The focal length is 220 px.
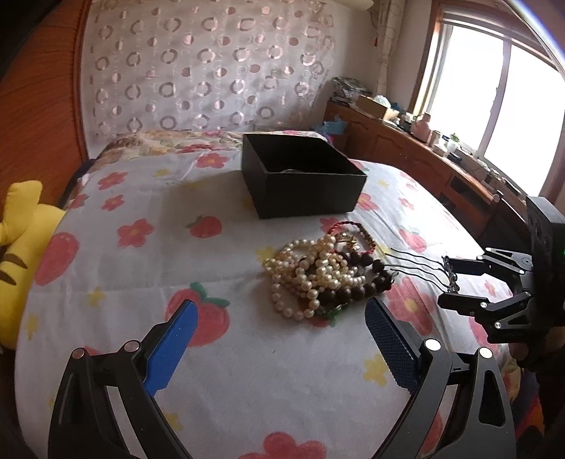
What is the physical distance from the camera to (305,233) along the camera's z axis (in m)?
0.23

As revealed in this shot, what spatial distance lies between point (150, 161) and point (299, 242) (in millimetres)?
287

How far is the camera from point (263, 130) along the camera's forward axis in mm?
1960

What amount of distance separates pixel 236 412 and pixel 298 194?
20.2 centimetres

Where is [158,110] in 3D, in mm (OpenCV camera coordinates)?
(-1080, -1136, 1425)

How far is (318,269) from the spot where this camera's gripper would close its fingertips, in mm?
47

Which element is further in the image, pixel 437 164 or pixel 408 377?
pixel 437 164

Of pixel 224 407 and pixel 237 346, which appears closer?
pixel 224 407

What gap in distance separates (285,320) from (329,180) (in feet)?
0.49

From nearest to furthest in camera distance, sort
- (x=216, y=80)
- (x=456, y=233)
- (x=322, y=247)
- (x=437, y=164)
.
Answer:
(x=322, y=247) → (x=456, y=233) → (x=437, y=164) → (x=216, y=80)

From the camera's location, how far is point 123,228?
0.613 ft

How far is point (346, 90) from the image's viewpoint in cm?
169.8

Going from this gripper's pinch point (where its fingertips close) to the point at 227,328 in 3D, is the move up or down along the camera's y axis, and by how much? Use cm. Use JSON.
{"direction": "down", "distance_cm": 2.7}

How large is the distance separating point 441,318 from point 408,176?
404 mm

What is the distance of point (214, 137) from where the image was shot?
1.13 m

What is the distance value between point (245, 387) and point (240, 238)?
0.13 meters

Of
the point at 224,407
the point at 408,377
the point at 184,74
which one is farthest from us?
the point at 184,74

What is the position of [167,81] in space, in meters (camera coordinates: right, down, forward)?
(-0.966, -1.344, 1.269)

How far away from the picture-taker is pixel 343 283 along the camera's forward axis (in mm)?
169

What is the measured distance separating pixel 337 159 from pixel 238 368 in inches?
10.81

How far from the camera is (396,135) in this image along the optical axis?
4.289 feet

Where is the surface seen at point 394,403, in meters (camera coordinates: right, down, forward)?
(0.083, 0.119, 0.109)

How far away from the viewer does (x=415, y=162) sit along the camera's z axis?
4.010ft

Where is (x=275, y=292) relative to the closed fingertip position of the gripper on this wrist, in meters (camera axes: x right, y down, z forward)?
(-0.005, 0.006, 0.037)

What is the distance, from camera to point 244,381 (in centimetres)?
11.5

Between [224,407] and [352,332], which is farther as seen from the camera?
[352,332]

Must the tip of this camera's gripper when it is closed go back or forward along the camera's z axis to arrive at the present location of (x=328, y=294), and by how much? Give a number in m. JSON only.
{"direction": "forward", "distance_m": 0.031}
